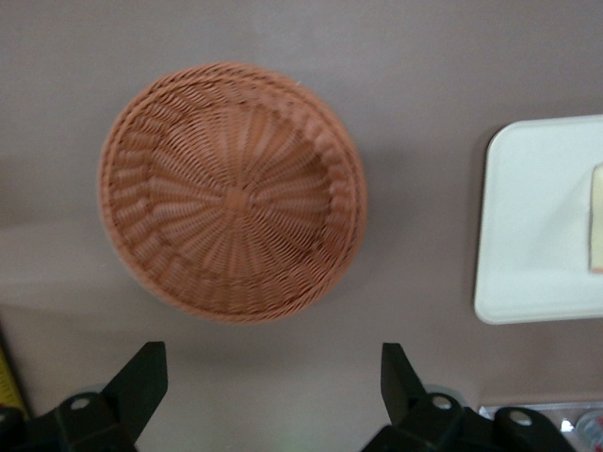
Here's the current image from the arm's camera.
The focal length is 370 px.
<question>Could you estimate how far the tray at (532,222) is from the camera?</question>
<answer>about 458 mm</answer>
<question>Taking 180 mm as the threshold, is the spot at pixel (314,148) beyond it from the camera?</question>
<answer>yes</answer>
<question>how far away is the spot at pixel (370,223) from the camera in this shot</question>
<answer>about 461 mm</answer>
<question>Depth-wise, the spot at pixel (280,348) or the spot at pixel (135,427): which comes first?</question>
<answer>the spot at pixel (135,427)</answer>
<question>Any idea how far the tray at (532,222) is from the spot at pixel (565,424)?</question>
<answer>about 348 mm</answer>
<question>What's the range from the camera to the spot at pixel (214,283)?</question>
<answer>about 468 mm</answer>
<question>If you stretched a string from the spot at pixel (370,223) straight to the spot at pixel (135,427), how long would it be?</question>
<answer>about 376 mm</answer>
